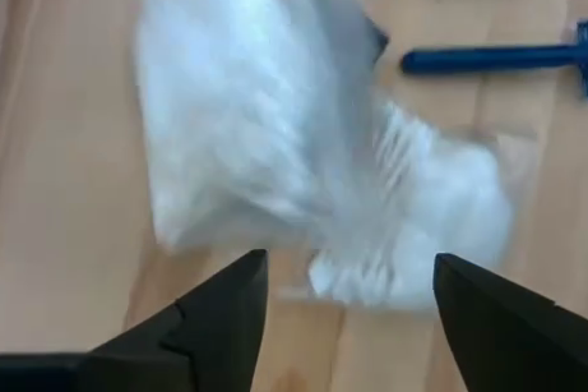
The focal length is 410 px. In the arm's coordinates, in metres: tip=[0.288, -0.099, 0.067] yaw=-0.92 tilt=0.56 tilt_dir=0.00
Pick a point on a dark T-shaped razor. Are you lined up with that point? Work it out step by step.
Dark T-shaped razor: at (515, 58)
Going straight down, the gripper lands at: (285, 256)
Offset right in the picture ~ 0.103 m
Offset up in the picture ~ 0.090 m
Picture right, in the arm's axes = (cos(yaw), sin(yaw)) = (cos(-0.92), sin(-0.92)) = (0.606, -0.796)
Picture up, in the arm's axes = (-sin(yaw), cos(yaw)) = (0.796, 0.606)
Move = offset right * picture right + offset up * picture up = 0.103 * (0.606, -0.796) + 0.090 * (0.796, 0.606) = (0.134, -0.027) m
Goal = tip + move = (0.288, -0.099) + (0.134, -0.027) = (0.422, -0.126) m
Length of the move = sqrt(0.134**2 + (-0.027)**2) = 0.137 m
Lined up (within 0.02 m)? 0.137 >= 0.02, so no
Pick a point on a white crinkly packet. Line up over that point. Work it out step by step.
White crinkly packet: at (287, 155)
Going straight down, the gripper lands at: (285, 256)
Offset right in the picture ~ -0.007 m
Offset up in the picture ~ 0.037 m
Picture right, in the arm's axes = (cos(yaw), sin(yaw)) = (cos(-0.92), sin(-0.92)) = (0.606, -0.796)
Picture up, in the arm's axes = (-sin(yaw), cos(yaw)) = (0.796, 0.606)
Move = offset right * picture right + offset up * picture up = -0.007 * (0.606, -0.796) + 0.037 * (0.796, 0.606) = (0.025, 0.028) m
Goal = tip + move = (0.288, -0.099) + (0.025, 0.028) = (0.313, -0.071) m
Length of the move = sqrt(0.025**2 + 0.028**2) = 0.038 m
Lined up to begin with (within 0.02 m)? 0.038 >= 0.02, so no
